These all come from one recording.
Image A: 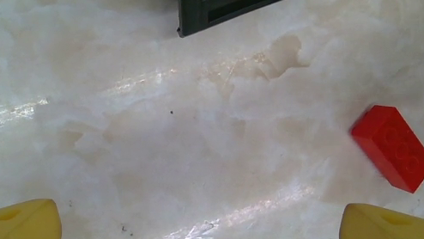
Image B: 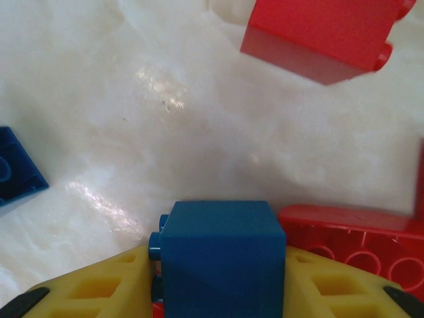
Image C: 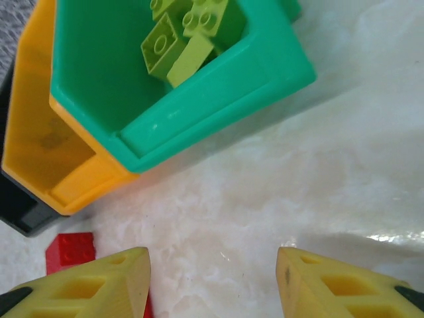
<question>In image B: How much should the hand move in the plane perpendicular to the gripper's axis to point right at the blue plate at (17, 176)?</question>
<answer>left by 8.2 cm / up by 2.0 cm</answer>
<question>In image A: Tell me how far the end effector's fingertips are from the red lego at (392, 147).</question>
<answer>about 21.0 cm</answer>
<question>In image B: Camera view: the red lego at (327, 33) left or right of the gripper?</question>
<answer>right</answer>
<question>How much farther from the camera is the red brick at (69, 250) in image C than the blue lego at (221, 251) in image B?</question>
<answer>16.1 cm</answer>
